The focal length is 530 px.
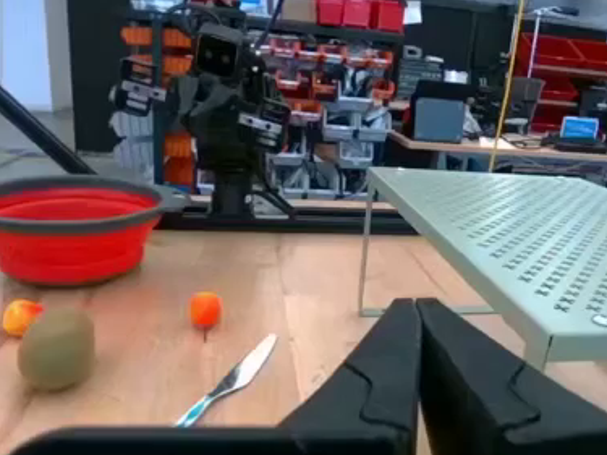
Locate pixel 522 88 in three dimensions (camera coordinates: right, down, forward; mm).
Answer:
(1733, -1103, 3942)

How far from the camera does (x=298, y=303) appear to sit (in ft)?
1.812

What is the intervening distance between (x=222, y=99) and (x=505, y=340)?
1.247 ft

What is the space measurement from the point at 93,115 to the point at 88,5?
90.9 centimetres

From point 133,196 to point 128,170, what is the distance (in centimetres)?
247.9

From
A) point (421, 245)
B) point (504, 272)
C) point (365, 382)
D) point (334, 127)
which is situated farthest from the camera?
point (334, 127)

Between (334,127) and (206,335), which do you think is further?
(334,127)

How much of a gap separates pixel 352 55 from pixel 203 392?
7.027 feet

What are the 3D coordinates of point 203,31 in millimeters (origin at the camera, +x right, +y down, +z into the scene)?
(-106, -212, 577)

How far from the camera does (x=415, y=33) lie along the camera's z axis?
4907 mm

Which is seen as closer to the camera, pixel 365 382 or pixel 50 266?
pixel 365 382

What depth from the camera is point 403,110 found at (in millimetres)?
2523

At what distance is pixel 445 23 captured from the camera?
486.0 cm

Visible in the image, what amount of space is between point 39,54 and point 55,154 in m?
4.975

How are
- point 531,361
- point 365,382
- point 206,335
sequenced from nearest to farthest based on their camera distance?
point 365,382
point 531,361
point 206,335

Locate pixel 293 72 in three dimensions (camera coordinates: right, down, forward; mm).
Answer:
(-36, -712, 2405)

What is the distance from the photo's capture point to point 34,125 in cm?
69.8

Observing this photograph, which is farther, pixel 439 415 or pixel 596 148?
pixel 596 148

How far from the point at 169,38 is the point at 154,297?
2425 mm

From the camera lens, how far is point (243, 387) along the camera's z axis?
0.408m

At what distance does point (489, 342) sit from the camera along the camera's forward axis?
0.256 feet

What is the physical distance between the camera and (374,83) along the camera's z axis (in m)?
2.388

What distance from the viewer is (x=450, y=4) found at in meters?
4.810
